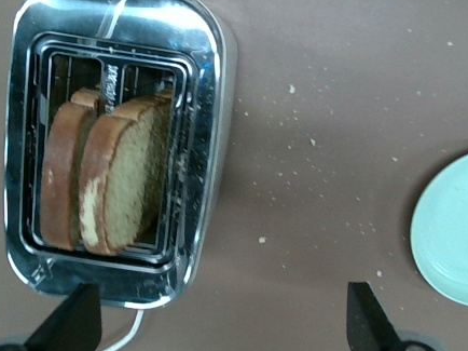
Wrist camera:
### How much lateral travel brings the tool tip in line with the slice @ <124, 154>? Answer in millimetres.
Left 73 millimetres

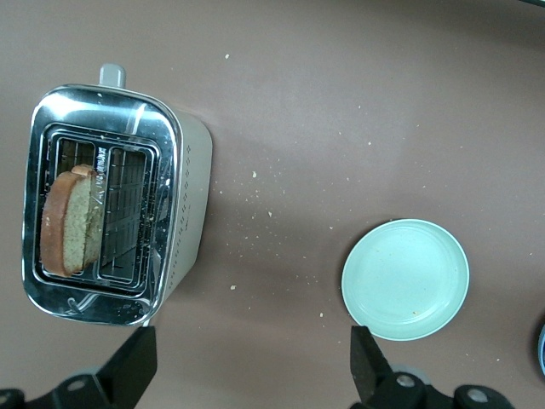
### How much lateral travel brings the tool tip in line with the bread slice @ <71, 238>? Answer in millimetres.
Left 179 millimetres

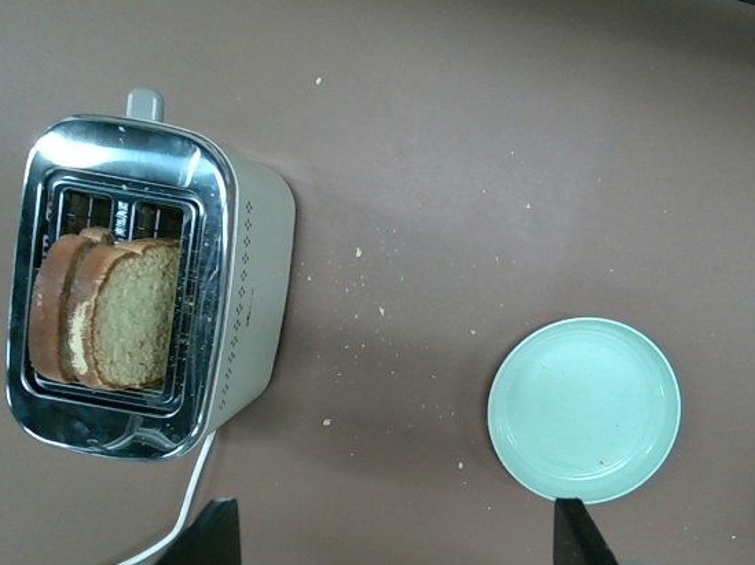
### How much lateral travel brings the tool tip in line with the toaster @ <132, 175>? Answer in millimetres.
Left 199 millimetres

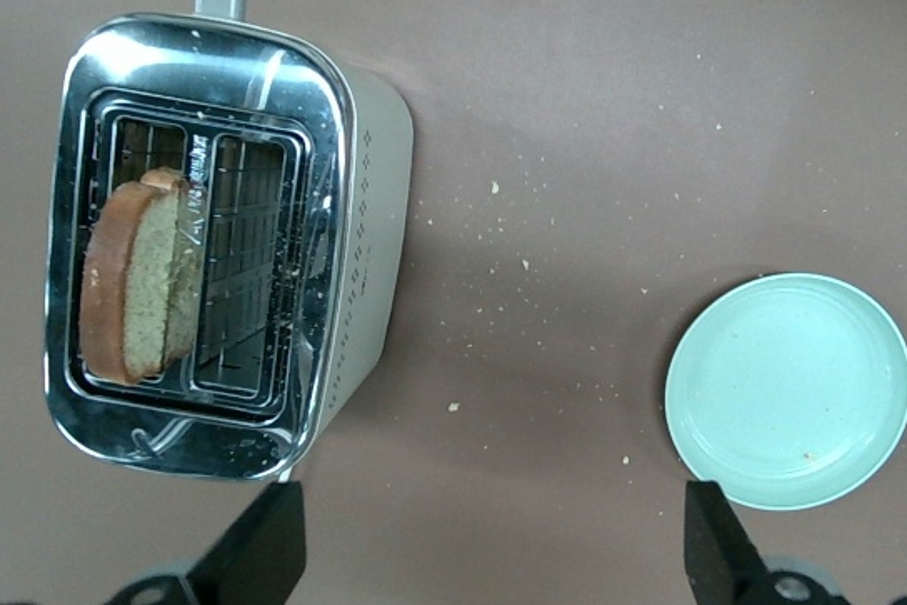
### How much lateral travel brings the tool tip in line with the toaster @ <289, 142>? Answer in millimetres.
Left 116 millimetres

